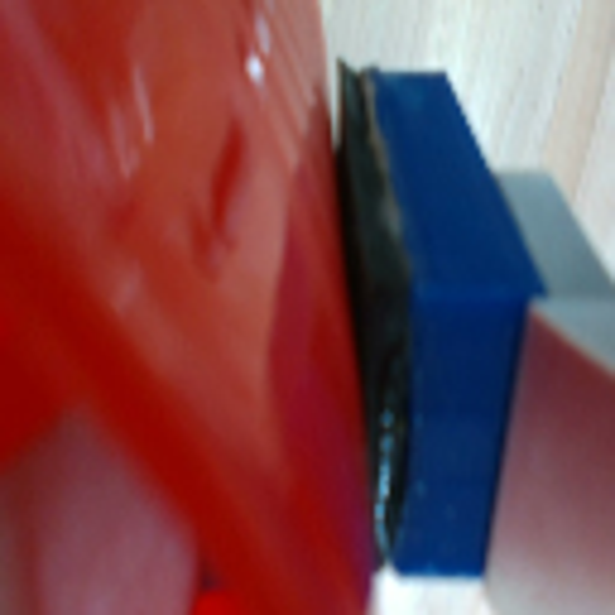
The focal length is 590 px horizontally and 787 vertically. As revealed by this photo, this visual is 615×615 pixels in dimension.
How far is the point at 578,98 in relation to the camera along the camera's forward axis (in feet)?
1.415

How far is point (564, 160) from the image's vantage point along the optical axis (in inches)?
17.54

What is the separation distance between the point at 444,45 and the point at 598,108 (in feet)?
0.392

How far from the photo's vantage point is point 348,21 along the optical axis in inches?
16.17

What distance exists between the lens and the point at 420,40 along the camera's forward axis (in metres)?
0.416

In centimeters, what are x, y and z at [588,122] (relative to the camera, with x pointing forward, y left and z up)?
(43.6, -20.4, 10.0)

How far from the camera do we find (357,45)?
0.416 meters

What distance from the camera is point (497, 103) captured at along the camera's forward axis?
1.416 feet

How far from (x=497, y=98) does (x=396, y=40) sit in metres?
0.081

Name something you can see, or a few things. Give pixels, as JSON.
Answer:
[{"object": "blue box", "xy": [468, 290]}, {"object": "red cup", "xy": [170, 314]}]

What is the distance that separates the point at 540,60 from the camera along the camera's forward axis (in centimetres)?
42.2

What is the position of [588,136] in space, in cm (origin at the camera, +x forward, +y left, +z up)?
(44.0, -20.6, 9.3)

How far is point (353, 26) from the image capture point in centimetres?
41.2
